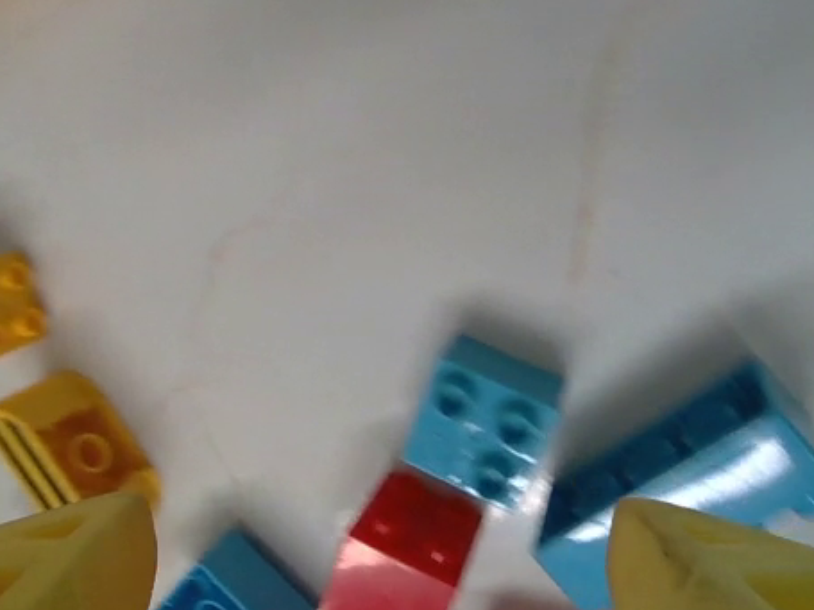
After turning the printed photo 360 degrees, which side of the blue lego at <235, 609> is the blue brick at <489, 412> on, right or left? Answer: right
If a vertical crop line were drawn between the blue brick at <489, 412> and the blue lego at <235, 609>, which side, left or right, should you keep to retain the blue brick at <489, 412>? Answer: right
